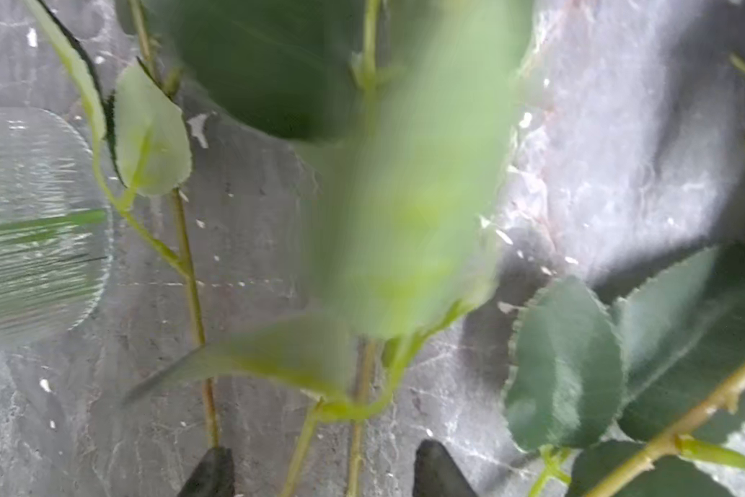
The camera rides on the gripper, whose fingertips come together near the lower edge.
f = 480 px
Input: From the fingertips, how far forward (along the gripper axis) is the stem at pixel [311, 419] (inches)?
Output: Estimated 1.8 in.
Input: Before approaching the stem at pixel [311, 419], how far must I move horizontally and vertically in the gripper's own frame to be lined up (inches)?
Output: The gripper should go 0.1 in left and 1.5 in down.
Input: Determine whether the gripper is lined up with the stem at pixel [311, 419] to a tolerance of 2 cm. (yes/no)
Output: no
